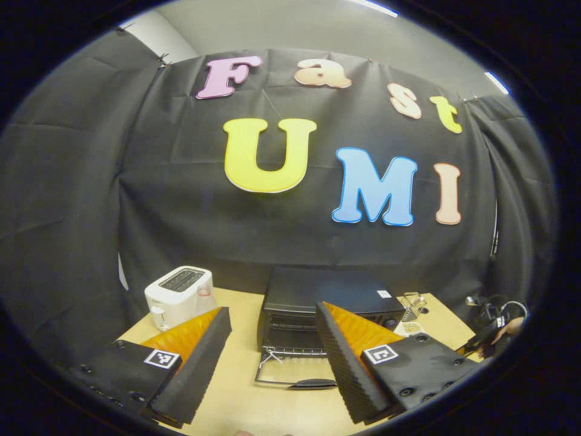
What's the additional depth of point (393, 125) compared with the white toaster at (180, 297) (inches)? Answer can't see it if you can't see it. 10
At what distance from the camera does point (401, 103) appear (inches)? 25
